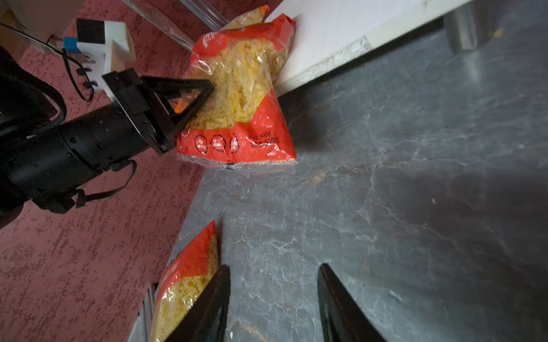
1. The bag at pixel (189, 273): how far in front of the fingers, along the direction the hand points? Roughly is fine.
Ignoring sideways offset, the bag at pixel (189, 273) is ahead of the fingertips along the gripper's axis by 13 cm.
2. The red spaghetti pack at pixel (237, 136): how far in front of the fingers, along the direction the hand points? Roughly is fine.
Ignoring sideways offset, the red spaghetti pack at pixel (237, 136) is ahead of the fingertips along the gripper's axis by 14 cm.
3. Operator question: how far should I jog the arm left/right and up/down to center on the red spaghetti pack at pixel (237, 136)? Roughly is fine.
Lining up the fingers on the red spaghetti pack at pixel (237, 136) means moving them 3 cm left and 2 cm up.
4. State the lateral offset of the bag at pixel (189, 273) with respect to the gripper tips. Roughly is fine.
The side offset from the fingertips to the bag at pixel (189, 273) works out to 12 cm left.
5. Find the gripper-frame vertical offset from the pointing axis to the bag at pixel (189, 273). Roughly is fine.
The gripper's vertical error to the bag at pixel (189, 273), expressed in its own frame, is 18 cm down.
